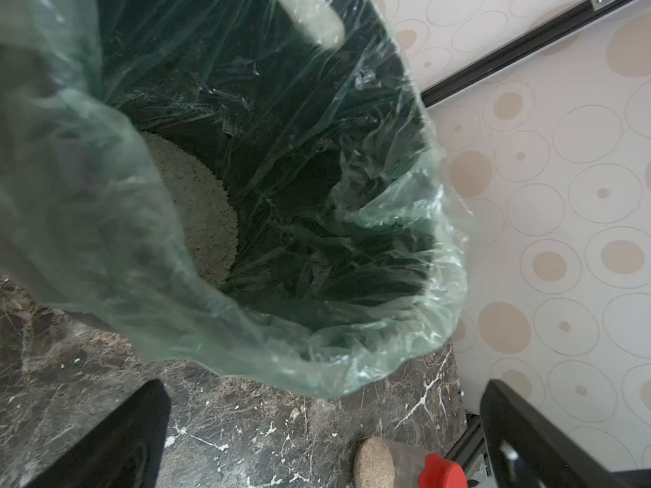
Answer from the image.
[INFO] forward distance from the jaw tips along the gripper's axis to the red lid @ x=441, y=480: 12.7 centimeters
[INFO] jaw alignment to the red lid @ x=441, y=480: 13.1 centimeters right, 31.3 centimeters down
